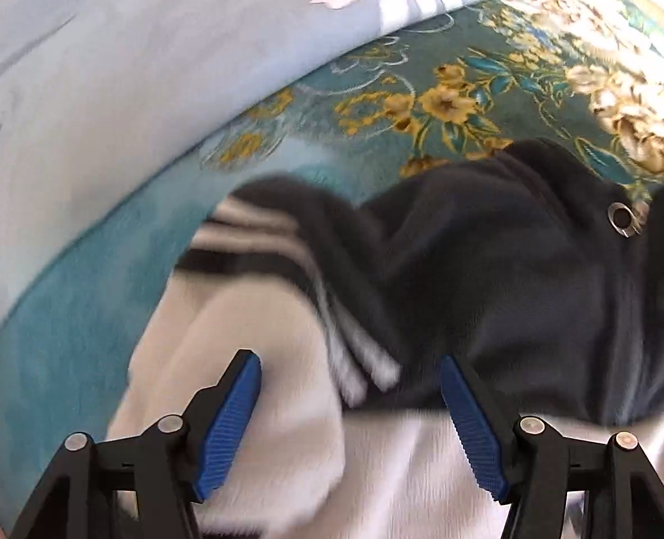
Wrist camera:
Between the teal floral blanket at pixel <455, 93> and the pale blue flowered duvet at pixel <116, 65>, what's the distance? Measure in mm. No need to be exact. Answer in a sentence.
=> As the crow flies, the teal floral blanket at pixel <455, 93> to the pale blue flowered duvet at pixel <116, 65> is 326 millimetres.
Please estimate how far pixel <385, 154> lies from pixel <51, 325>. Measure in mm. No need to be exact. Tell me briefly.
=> Going straight from pixel <385, 154> to pixel <51, 325> covers 299 millimetres.
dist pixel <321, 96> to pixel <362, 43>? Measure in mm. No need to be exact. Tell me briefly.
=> Between pixel <321, 96> and pixel <362, 43>, the distance is 65 millimetres.
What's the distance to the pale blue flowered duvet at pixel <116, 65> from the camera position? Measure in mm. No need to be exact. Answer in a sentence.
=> Seen from the camera, the pale blue flowered duvet at pixel <116, 65> lies at a depth of 254 millimetres.
